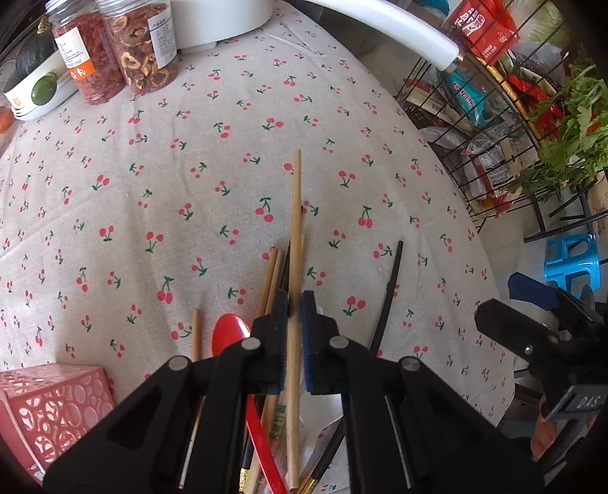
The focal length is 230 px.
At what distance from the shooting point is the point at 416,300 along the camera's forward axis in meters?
0.162

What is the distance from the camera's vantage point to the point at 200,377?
0.201 feet

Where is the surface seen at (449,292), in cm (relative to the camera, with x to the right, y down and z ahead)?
(13.7, 4.7, 16.8)

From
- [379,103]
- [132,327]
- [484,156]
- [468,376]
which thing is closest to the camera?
[132,327]

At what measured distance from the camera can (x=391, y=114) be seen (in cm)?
20.9

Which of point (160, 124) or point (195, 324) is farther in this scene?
point (160, 124)

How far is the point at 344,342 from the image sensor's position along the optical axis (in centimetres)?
7.5

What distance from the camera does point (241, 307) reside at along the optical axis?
5.47 inches

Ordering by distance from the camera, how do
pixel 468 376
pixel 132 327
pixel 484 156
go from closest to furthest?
1. pixel 132 327
2. pixel 468 376
3. pixel 484 156

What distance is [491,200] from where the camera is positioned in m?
0.281

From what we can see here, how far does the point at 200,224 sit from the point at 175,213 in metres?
0.020

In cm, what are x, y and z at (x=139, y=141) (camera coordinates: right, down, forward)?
(-12.6, -8.0, 14.8)

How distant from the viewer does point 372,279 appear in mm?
160

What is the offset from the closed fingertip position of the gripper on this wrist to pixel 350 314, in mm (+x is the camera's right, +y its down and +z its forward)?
(39, 16, 20)

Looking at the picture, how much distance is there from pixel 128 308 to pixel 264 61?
10.18 inches

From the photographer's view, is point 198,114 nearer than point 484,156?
Yes

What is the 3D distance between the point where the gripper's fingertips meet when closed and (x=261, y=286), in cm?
2.5

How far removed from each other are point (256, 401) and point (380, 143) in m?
0.231

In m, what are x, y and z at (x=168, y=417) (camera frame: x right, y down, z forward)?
(-0.032, 0.045, 0.040)

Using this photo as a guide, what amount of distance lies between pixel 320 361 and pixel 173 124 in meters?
0.194

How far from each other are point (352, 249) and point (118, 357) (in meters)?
0.185

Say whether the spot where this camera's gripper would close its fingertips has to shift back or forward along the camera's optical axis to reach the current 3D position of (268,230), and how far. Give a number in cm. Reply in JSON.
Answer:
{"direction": "forward", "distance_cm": 2.4}

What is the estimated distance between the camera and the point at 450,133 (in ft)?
0.941

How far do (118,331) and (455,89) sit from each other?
18.39 inches

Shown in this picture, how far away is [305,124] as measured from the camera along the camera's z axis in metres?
0.182

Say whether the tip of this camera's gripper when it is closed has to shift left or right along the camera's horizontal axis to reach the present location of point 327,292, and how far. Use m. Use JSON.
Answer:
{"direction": "right", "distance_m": 0.023}

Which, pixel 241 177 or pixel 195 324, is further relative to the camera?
pixel 241 177
